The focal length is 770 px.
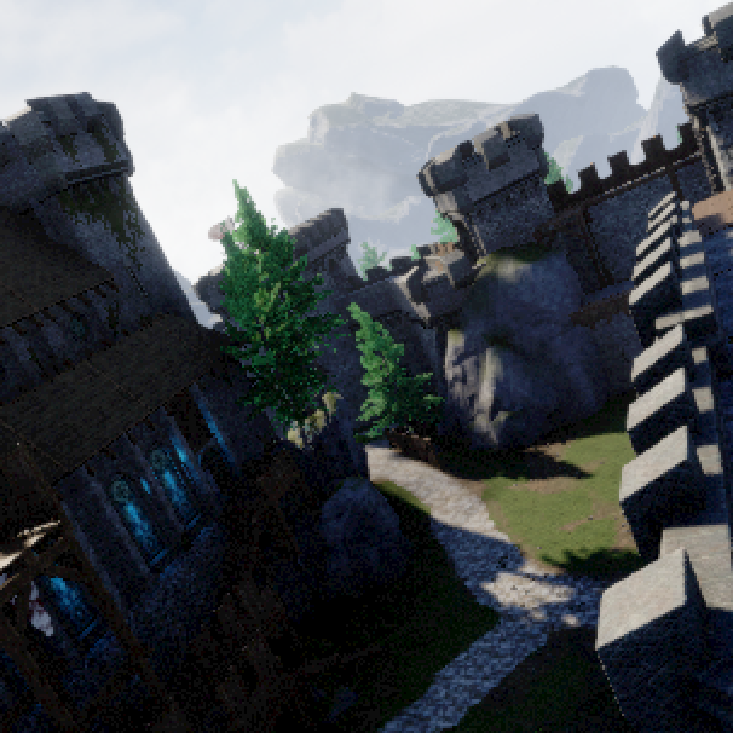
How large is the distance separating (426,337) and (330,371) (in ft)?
33.8

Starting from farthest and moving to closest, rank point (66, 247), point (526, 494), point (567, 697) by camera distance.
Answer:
point (526, 494)
point (66, 247)
point (567, 697)

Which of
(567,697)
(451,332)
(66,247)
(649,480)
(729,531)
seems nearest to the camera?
(729,531)

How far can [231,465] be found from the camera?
37348mm

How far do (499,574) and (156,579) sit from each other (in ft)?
52.1

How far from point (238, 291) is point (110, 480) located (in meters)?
11.7

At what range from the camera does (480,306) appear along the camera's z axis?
52706 millimetres

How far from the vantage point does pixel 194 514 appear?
3400 centimetres

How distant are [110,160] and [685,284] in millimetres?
29446

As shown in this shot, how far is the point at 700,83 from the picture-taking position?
4293 cm

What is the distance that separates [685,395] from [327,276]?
55.2 meters

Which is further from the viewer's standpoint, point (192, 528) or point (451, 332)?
point (451, 332)

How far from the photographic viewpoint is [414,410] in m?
52.3

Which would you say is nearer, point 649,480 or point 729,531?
point 729,531

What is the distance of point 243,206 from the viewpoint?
42.7 m

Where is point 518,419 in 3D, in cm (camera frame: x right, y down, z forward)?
(910, 353, 4952)

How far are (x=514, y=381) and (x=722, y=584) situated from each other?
127ft

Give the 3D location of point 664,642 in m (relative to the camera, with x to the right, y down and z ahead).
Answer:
(3.69, 3.51, 9.98)

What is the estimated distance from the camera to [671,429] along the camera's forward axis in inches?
642

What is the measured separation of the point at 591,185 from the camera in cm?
5531

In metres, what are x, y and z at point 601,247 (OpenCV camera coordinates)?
(15.03, -7.41, 55.41)

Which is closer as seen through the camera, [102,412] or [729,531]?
[729,531]

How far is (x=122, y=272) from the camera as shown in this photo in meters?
39.8
